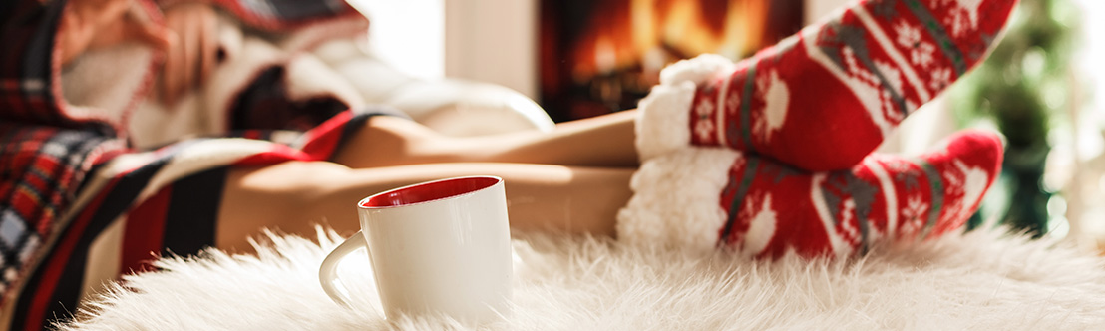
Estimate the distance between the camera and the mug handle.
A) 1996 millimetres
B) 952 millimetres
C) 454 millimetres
C)
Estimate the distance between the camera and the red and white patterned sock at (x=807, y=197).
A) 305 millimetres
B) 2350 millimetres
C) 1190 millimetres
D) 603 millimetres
D)
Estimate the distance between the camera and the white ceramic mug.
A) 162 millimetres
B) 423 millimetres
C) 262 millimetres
B)
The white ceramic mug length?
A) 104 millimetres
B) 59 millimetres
A)
